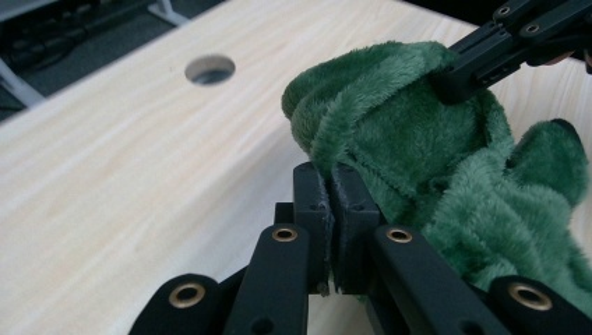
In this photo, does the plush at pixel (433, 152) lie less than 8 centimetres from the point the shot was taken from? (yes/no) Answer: No
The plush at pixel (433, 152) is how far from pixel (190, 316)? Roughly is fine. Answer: Roughly 15 centimetres
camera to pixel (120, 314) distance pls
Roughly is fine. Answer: Roughly 17 centimetres
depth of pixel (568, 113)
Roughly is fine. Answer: Roughly 28 centimetres
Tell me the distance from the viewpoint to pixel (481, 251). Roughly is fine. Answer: Roughly 10 centimetres
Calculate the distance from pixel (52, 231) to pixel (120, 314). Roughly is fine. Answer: Roughly 8 centimetres
